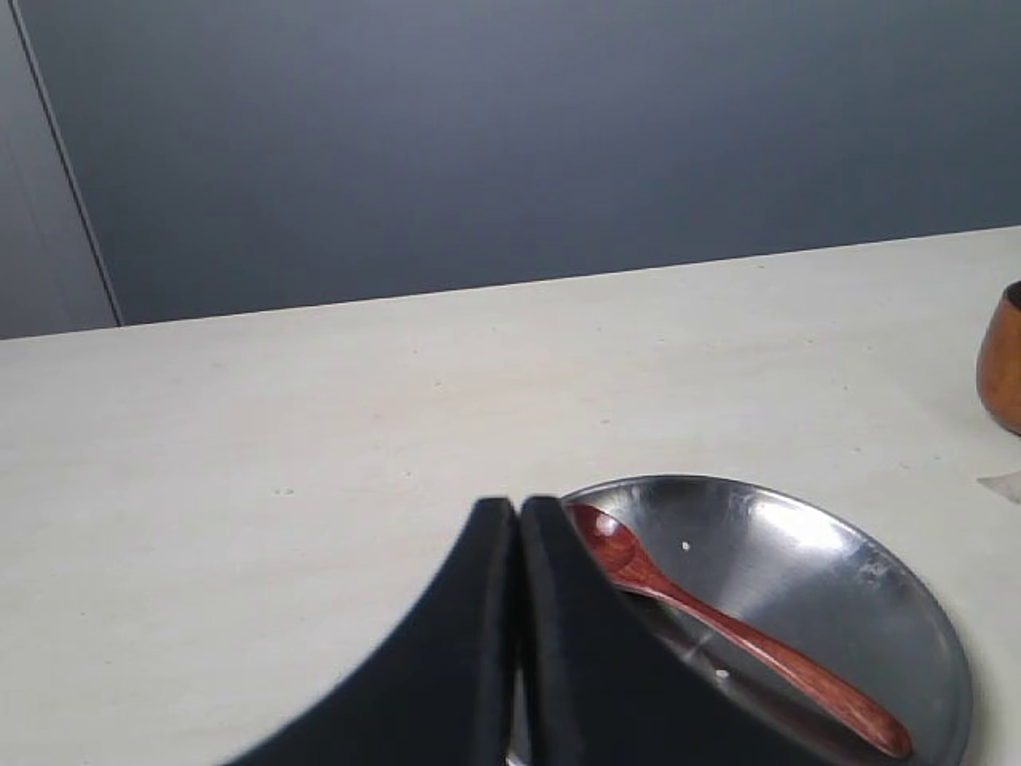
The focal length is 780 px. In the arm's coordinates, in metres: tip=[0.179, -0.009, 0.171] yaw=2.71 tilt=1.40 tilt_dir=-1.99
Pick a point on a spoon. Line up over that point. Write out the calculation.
Spoon: pixel (718, 624)
Spot straight below the gripper: below the image
Offset right in the image ≈ 0.081 m
Offset up in the image ≈ 0.140 m
Image right, in the arm's axes = (cos(yaw), sin(yaw)) = (cos(2.71), sin(2.71)) = (-0.908, 0.418)
Image up, in the arm's axes = (-sin(yaw), cos(yaw)) = (-0.418, -0.908)
Move = offset right × image right + offset up × image up = 0.081 × (-0.908, 0.418) + 0.140 × (-0.418, -0.908) = (-0.132, -0.093) m
Goal = tip + move = (0.179, -0.009) + (-0.132, -0.093) = (0.047, -0.102) m
Distance to move = √((-0.132)² + (-0.093)²) = 0.161 m
Lined up to begin with (within 0.02 m)? 0.161 ≥ 0.02, so no
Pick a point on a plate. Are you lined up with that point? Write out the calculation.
Plate: pixel (863, 591)
Spot straight below the gripper: below the image
Offset right in the image ≈ 0.148 m
Offset up in the image ≈ 0.159 m
Image right, in the arm's axes = (cos(yaw), sin(yaw)) = (cos(2.71), sin(2.71)) = (-0.908, 0.418)
Image up, in the arm's axes = (-sin(yaw), cos(yaw)) = (-0.418, -0.908)
Move = offset right × image right + offset up × image up = 0.148 × (-0.908, 0.418) + 0.159 × (-0.418, -0.908) = (-0.201, -0.083) m
Goal = tip + move = (0.179, -0.009) + (-0.201, -0.083) = (-0.022, -0.092) m
Distance to move = √((-0.201)² + (-0.083)²) = 0.217 m
Lined up (within 0.02 m)? 0.217 ≥ 0.02, so no
